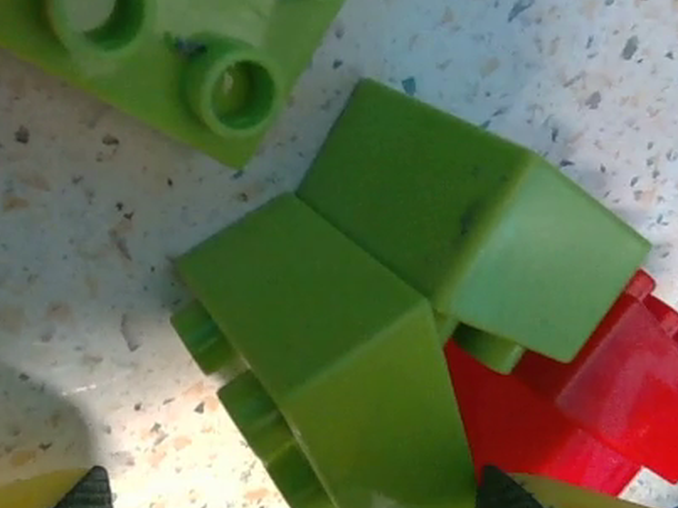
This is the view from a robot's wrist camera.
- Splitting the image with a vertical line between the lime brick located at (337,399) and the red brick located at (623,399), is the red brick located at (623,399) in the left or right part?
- Right.
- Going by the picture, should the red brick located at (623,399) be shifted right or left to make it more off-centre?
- Right.
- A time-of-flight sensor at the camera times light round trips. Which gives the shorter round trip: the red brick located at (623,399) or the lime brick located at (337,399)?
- The lime brick.
